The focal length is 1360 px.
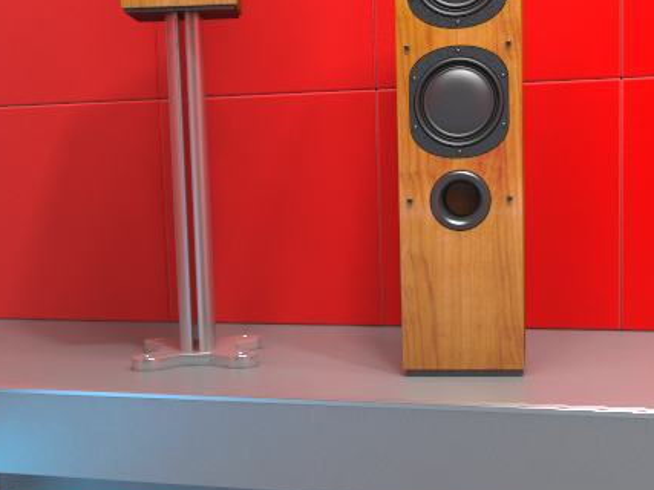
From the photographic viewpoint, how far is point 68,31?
3088mm

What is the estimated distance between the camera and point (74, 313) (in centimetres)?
315

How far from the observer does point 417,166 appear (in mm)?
2274

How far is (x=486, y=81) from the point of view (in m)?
2.24

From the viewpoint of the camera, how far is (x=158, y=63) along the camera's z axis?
9.92 feet

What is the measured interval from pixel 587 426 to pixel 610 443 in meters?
0.04

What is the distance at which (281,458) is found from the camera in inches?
84.7

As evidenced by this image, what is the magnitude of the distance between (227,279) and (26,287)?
20.3 inches

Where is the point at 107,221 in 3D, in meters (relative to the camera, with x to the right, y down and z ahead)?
(-0.50, -0.05, 3.10)

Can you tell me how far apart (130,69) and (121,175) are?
0.77ft

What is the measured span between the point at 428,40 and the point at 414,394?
0.58 m

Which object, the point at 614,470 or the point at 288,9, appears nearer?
the point at 614,470

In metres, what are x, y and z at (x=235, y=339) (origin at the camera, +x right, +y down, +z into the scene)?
(-0.18, 0.18, 2.64)

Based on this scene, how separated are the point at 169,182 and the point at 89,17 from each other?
0.41m

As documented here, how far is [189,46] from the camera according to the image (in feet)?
8.03

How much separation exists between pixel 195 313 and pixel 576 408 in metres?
0.86

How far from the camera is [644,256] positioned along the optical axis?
8.93 ft

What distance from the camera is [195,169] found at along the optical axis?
2.47m

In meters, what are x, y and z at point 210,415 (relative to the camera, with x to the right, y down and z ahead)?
(-0.19, 0.28, 2.19)
